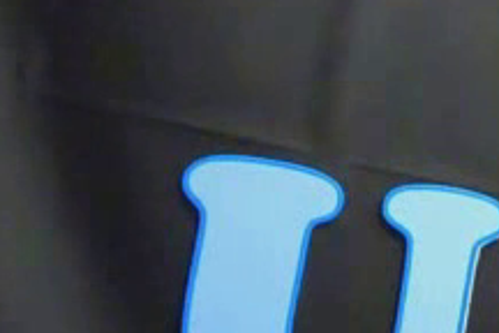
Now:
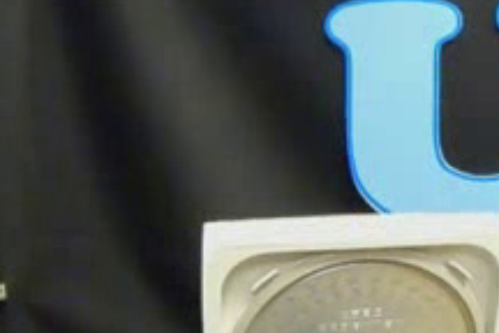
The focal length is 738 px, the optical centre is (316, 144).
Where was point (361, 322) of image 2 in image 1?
out of view
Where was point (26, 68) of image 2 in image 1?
out of view
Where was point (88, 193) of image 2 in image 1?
out of view
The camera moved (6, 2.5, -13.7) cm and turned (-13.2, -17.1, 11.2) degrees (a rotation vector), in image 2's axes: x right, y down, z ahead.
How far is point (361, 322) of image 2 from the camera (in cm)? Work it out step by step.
Match in image 1: out of view, so can't triangulate
Estimated depth ≈ 52.1 cm
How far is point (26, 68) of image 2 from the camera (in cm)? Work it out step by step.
Match in image 1: out of view, so can't triangulate
Estimated depth ≈ 95.1 cm
